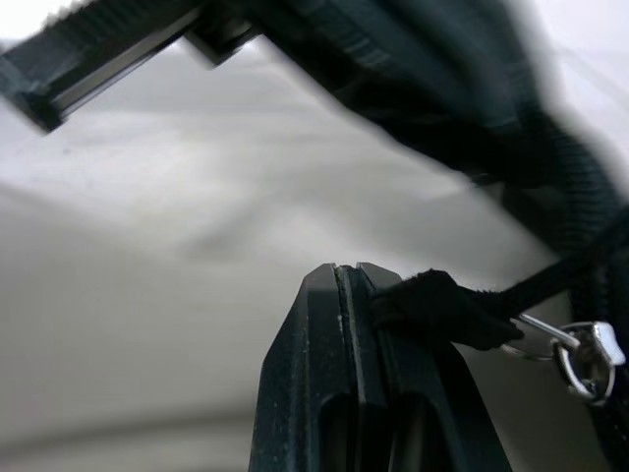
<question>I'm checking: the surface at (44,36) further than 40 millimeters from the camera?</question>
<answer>Yep.</answer>
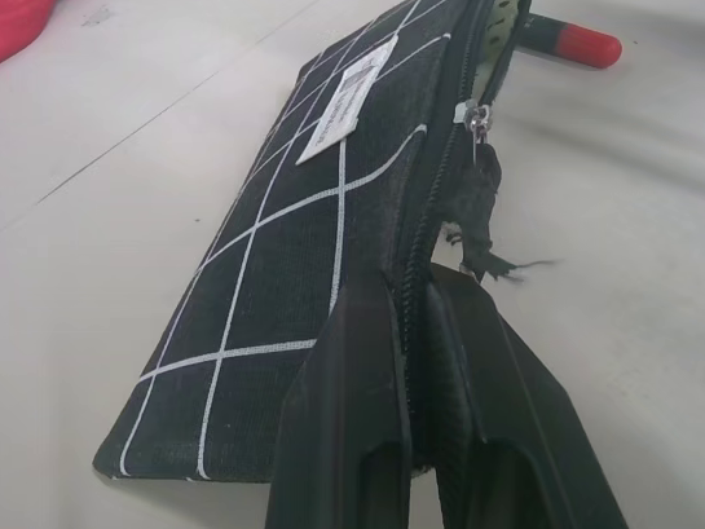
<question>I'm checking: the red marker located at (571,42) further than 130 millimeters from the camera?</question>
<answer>Yep.</answer>
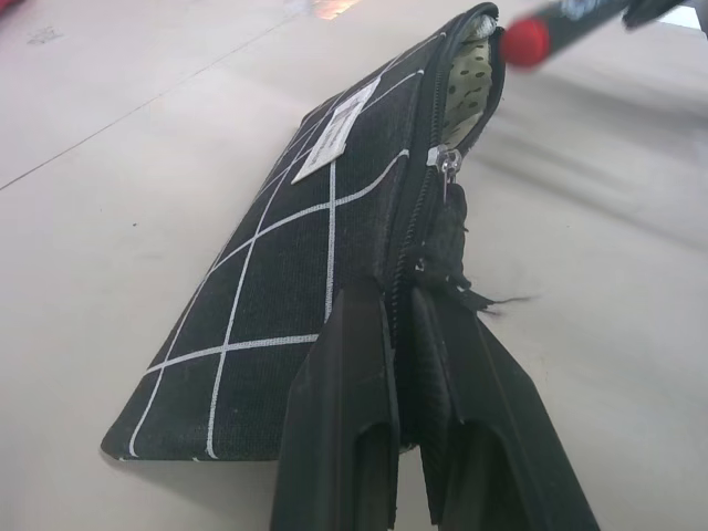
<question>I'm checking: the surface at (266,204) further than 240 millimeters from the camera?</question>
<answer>Nope.</answer>
